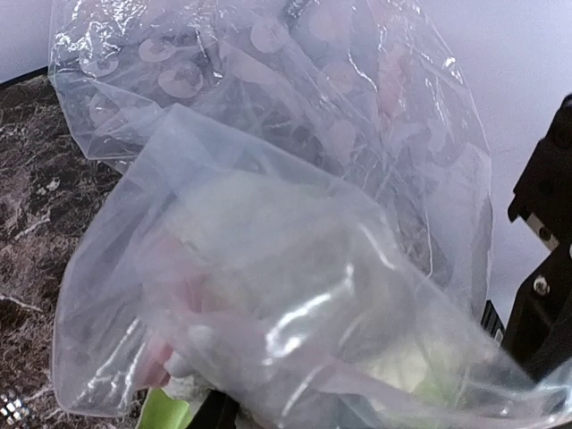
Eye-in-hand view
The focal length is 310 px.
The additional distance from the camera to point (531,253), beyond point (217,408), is 357 mm.
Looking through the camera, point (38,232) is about 232 mm away.
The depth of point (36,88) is 275 mm.
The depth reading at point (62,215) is 249 mm.
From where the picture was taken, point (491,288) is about 511 mm away.
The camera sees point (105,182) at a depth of 282 mm.
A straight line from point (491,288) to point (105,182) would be 680 mm long.
